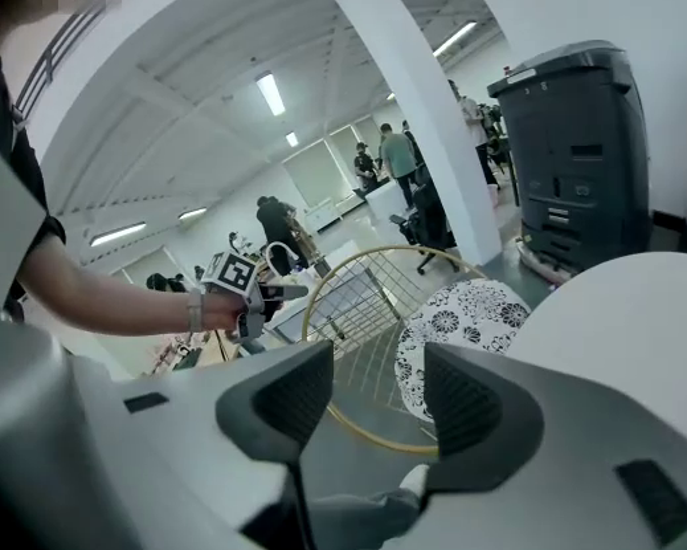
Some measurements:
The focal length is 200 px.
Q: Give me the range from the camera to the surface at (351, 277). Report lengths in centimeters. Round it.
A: 111 centimeters.
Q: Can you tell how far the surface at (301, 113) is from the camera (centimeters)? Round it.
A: 350 centimeters.
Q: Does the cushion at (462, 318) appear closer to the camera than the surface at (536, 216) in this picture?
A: Yes.
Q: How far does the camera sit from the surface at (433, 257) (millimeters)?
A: 2026 millimeters.
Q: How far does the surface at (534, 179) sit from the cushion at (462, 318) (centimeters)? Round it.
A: 74 centimeters.
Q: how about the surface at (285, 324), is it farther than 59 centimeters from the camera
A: Yes.
